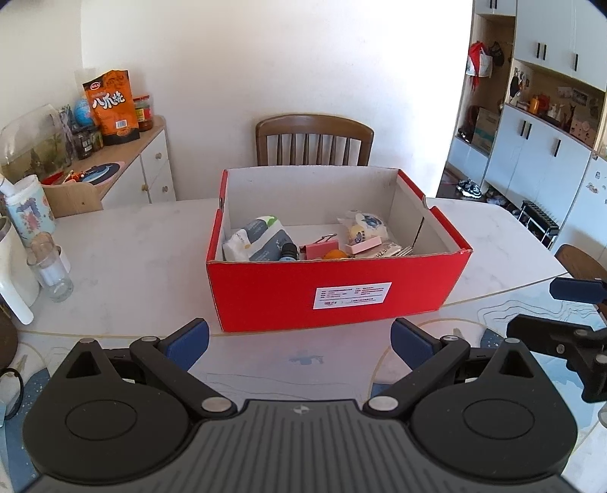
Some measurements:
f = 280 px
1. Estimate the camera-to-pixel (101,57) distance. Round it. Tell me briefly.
28 inches, roughly.
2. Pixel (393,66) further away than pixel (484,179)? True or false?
False
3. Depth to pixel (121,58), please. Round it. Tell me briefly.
Looks like 29 inches.
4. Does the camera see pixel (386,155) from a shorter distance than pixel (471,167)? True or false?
True
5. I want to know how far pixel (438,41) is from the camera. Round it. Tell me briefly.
Its depth is about 34 inches.
